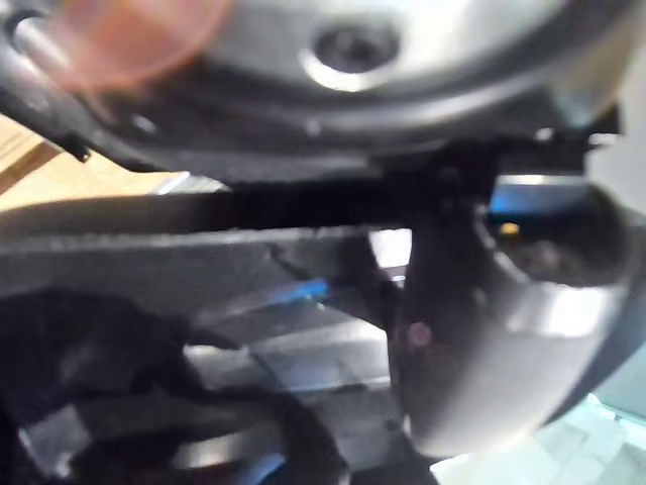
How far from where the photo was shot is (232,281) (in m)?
0.077

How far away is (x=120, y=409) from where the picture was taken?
83mm

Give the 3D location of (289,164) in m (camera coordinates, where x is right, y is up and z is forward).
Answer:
(-0.010, 0.019, 0.060)

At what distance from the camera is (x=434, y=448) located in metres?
0.072

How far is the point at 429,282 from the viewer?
0.063 meters

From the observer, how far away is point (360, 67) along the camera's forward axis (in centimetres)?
4.4

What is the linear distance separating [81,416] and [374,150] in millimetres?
100

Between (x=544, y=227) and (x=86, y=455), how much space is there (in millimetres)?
123

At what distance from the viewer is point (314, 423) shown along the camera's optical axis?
0.094 metres

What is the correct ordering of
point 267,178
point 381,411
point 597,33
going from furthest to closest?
point 381,411 > point 267,178 > point 597,33

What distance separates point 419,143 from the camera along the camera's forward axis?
5.4 cm

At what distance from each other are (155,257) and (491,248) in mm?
69

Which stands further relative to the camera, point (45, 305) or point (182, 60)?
point (45, 305)

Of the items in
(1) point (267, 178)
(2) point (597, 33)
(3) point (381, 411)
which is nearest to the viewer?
(2) point (597, 33)

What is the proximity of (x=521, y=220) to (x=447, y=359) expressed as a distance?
1.15 inches

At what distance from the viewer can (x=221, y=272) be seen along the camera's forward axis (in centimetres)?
7.5

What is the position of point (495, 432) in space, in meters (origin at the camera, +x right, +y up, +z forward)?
(0.032, -0.035, 0.063)

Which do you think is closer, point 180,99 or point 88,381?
point 180,99

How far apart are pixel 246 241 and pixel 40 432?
77 millimetres

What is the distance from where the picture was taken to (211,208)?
0.073 metres

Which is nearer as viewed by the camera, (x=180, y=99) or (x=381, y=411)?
(x=180, y=99)

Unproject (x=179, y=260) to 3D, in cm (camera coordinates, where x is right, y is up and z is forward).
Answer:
(-3.7, 0.0, 7.2)
